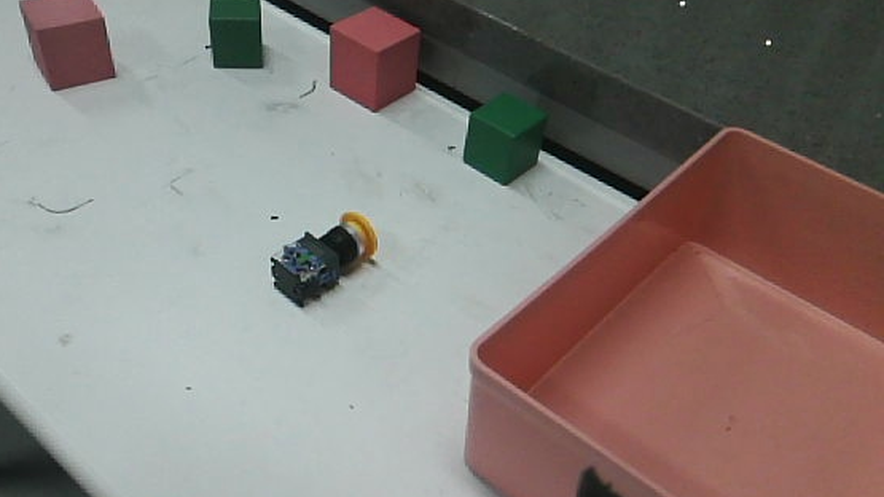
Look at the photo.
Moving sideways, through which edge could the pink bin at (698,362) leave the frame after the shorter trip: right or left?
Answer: right
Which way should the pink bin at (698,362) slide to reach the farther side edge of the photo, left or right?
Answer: left
